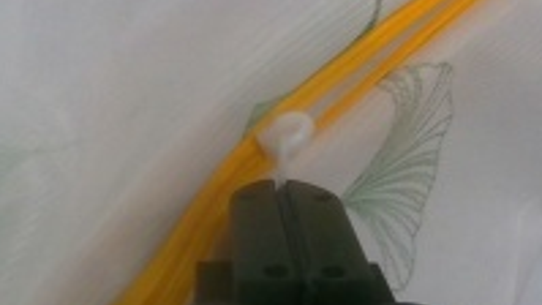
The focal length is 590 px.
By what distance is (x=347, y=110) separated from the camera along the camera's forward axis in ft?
0.50

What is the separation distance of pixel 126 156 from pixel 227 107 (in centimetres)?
2.5

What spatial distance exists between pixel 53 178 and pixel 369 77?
8.2 cm

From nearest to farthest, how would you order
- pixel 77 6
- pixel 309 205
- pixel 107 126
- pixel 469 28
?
pixel 309 205
pixel 107 126
pixel 77 6
pixel 469 28

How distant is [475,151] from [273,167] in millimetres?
69

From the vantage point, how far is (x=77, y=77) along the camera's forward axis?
12.7 cm

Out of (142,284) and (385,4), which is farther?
(385,4)

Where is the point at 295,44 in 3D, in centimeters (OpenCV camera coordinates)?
(0.5, -2.5, 14.0)

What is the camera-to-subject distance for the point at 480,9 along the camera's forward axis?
0.17 m

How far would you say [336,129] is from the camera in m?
0.15

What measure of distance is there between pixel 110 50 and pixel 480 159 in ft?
0.35

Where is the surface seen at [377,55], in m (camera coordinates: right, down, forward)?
(0.026, -0.024, 0.153)

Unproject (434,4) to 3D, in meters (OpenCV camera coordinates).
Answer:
(0.042, -0.038, 0.159)

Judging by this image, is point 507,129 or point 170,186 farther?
point 507,129

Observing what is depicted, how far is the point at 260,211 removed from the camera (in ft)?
0.33

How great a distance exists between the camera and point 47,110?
0.12 m

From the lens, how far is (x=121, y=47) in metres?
0.13

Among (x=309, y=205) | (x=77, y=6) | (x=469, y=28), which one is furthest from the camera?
(x=469, y=28)

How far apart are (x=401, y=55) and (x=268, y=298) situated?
0.10 m

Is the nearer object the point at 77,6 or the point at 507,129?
the point at 77,6

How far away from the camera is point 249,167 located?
13.4 centimetres

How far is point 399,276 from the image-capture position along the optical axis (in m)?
0.16

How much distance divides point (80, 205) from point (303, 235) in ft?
0.16
